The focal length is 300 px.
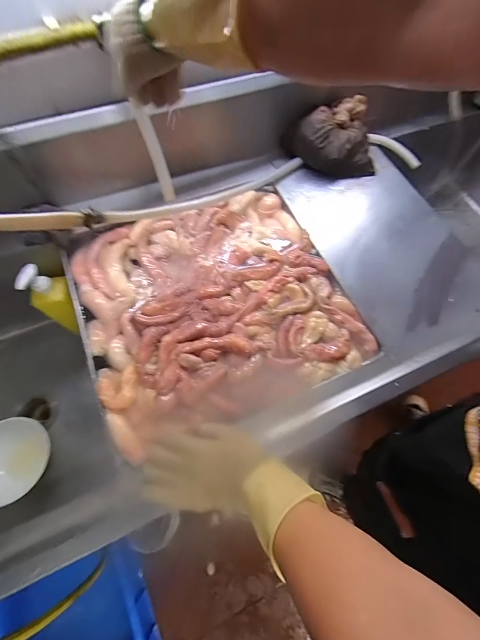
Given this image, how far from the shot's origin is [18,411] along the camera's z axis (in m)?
0.74

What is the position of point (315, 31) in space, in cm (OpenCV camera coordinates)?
(5.4, -20.7, 21.5)

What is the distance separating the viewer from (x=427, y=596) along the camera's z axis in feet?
0.69

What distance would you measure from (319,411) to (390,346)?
19.2 cm

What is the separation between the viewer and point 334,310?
59.7 cm

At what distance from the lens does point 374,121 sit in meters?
0.78

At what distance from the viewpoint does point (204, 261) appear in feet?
2.10

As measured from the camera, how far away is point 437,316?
0.60 m

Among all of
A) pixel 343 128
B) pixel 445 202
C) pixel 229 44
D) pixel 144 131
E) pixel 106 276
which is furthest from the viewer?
pixel 445 202

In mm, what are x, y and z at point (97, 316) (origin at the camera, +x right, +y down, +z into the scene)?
(-280, -6, 589)

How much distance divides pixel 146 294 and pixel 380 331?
47.0cm

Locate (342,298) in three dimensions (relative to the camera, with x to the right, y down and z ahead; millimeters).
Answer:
(208, -44, 607)

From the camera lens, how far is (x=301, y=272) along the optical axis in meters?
0.63

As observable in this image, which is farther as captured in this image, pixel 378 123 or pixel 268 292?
pixel 378 123

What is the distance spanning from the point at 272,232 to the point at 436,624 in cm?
62.9

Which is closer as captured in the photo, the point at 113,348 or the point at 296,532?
the point at 296,532

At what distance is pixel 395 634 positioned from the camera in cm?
18.2

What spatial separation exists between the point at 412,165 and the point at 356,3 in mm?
766

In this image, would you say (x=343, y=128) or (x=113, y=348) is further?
(x=343, y=128)

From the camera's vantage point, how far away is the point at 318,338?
0.58 meters

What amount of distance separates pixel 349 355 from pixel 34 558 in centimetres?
56.8

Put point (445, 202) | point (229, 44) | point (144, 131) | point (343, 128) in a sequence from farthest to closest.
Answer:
point (445, 202) → point (343, 128) → point (144, 131) → point (229, 44)

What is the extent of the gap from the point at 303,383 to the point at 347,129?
61.1 cm
